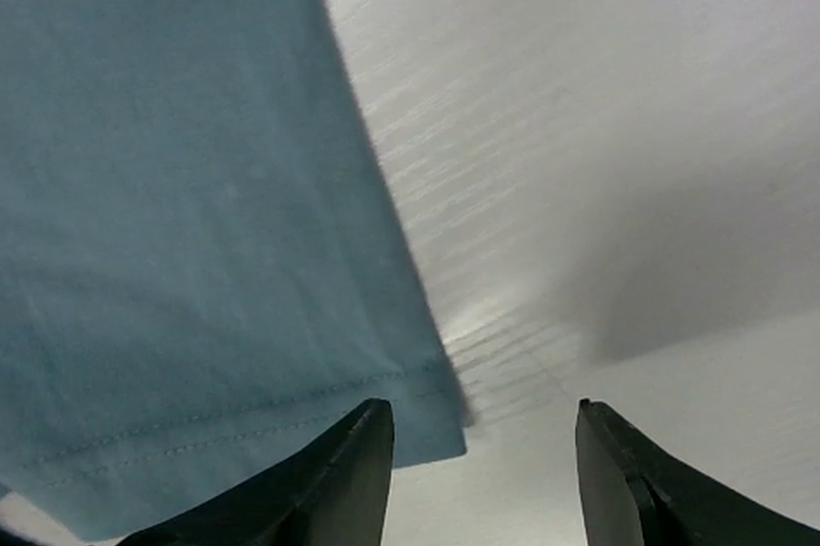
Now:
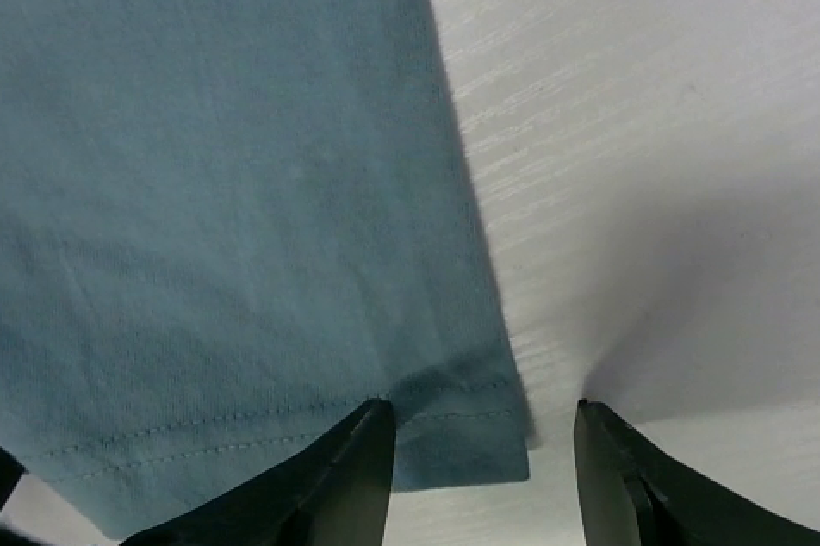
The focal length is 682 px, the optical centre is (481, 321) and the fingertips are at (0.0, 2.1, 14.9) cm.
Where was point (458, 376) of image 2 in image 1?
[393, 364]
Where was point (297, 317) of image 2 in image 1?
[243, 323]
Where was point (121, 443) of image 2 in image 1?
[88, 451]
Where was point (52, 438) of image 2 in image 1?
[23, 451]
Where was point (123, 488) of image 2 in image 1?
[91, 493]
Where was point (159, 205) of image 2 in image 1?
[110, 230]
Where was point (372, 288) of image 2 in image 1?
[309, 290]
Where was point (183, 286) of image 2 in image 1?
[137, 303]
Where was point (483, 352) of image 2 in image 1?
[412, 339]
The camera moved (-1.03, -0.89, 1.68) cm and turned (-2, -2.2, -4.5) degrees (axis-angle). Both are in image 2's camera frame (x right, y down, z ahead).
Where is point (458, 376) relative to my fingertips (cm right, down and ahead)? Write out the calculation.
Match in image 1: (393, 364)
Lens distortion: small
Corrected for the turn = (393, 364) rotated by (2, 2.2, 4.5) degrees = (417, 334)
Shift in y = 334 - 376 = -42 px
Pixels from centre = 334 - 321 = 13 px
Depth = (focal length * move down - pixels from centre * move ahead) / shift = (682 * (-0.89) - 13 * 1.68) / (-42) = (-606.98 - 21.84) / (-42) = -628.82 / (-42) = 15.0 cm
Right of the camera = (x - centre x) * depth / focal length = (458 - 481) * 15.0 / 682 = -0.5 cm
Down from the camera = (y - centre y) * depth / focal length = (376 - 321) * 15.0 / 682 = 1.2 cm
From the fingertips = (right, down, depth) - fingertips = (-0.5, 1.2, 15.0) - (0.0, 2.1, 14.9) = (-0.5, -0.9, 0.1) cm
Between the fingers? maybe
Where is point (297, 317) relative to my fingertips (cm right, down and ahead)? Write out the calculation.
Match in image 1: (243, 323)
Lens distortion: small
Corrected for the turn = (243, 323) rotated by (2, 2.2, 4.5) degrees = (273, 282)
Shift in y = 282 - 317 = -35 px
Pixels from centre = 282 - 321 = -39 px
Depth = (focal length * move down - pixels from centre * move ahead) / shift = (682 * (-0.89) - (-39) * 1.68) / (-35) = (-606.98 - (-65.52)) / (-35) = -541.46 / (-35) = 15.5 cm
Right of the camera = (x - centre x) * depth / focal length = (297 - 481) * 15.5 / 682 = -4.2 cm
Down from the camera = (y - centre y) * depth / focal length = (317 - 321) * 15.5 / 682 = -0.1 cm
From the fingertips = (right, down, depth) - fingertips = (-4.2, -0.1, 15.5) - (0.0, 2.1, 14.9) = (-4.2, -2.2, 0.6) cm
Between the fingers? no
